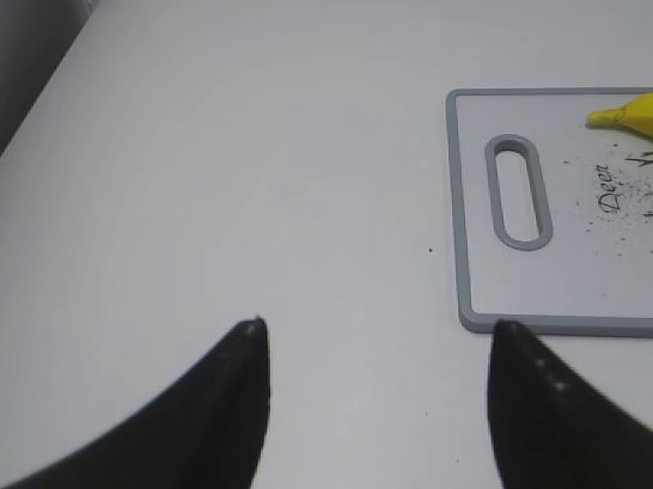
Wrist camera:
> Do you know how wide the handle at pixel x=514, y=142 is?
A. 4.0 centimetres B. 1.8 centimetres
A
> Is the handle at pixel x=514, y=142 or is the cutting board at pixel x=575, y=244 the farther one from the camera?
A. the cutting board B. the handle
B
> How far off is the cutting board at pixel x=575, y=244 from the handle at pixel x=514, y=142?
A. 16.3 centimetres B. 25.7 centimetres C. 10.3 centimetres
C
